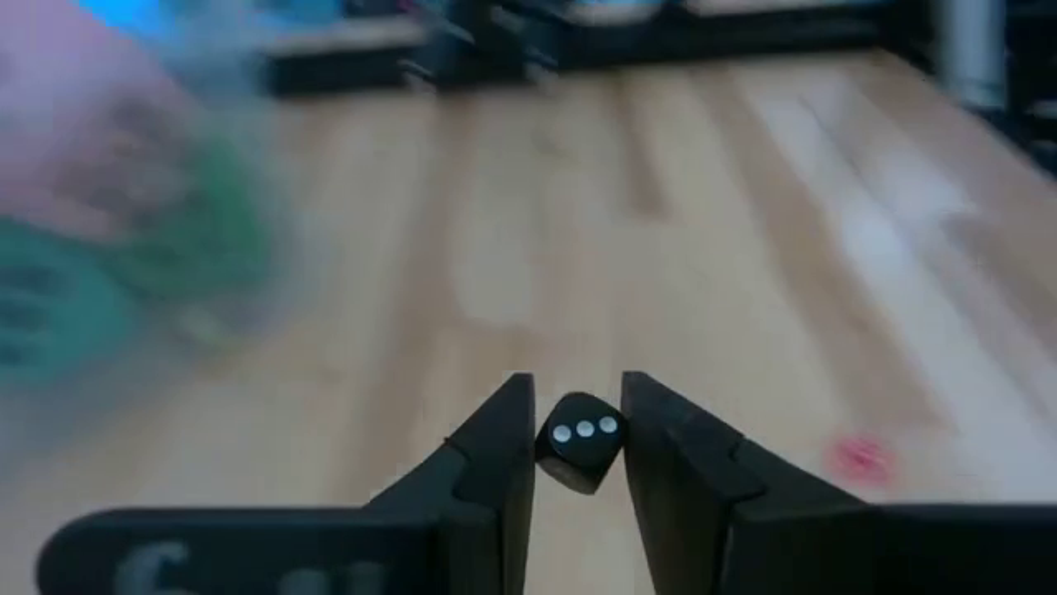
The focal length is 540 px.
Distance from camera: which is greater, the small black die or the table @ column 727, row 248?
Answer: the table
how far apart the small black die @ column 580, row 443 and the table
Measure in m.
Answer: 0.230 m
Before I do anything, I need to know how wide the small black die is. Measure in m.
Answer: 0.015 m
